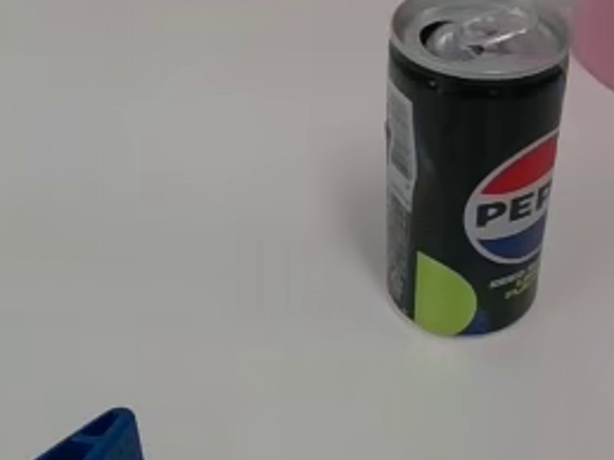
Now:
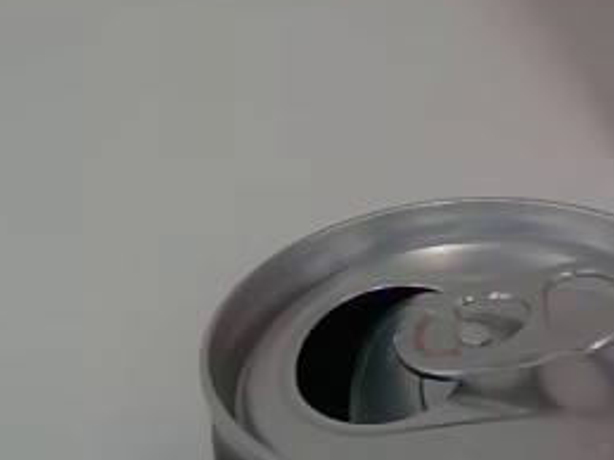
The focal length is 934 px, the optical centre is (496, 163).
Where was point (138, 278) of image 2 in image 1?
[294, 96]
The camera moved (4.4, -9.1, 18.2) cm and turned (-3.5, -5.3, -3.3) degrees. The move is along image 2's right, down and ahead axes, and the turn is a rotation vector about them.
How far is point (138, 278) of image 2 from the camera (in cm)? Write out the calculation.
Same point in image 1: (294, 96)
Lens distortion: small
Without the rotation = (294, 96) rotated by (3.5, 5.3, 3.3) degrees = (388, 31)
Shift in x = 388 − 138 = 250 px
Pixels from centre = 388 − 496 = -108 px
Depth = (focal length × move right − pixels from centre × move ahead) / shift = (934 × 4.4 − (-108) × 18.2) / 250 = (4109.6 − (-1965.6)) / 250 = 6075.2 / 250 = 24.3 cm
